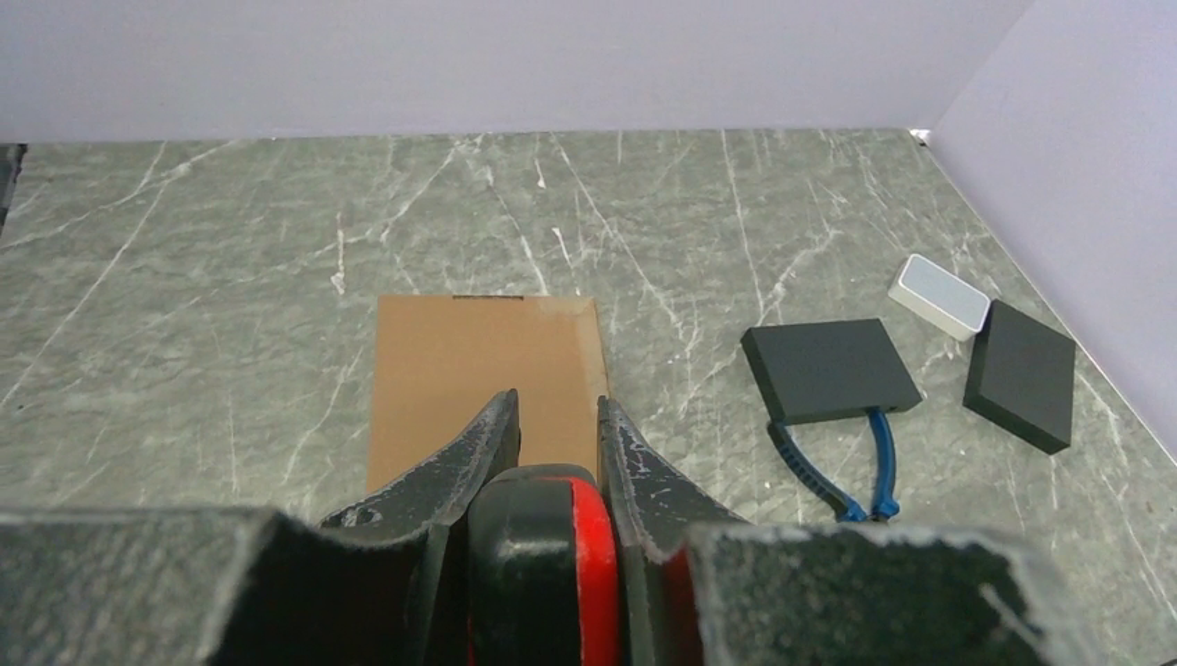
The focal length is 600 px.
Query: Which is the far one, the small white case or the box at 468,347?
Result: The small white case is further.
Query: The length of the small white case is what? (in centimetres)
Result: I'd guess 10.8 centimetres.
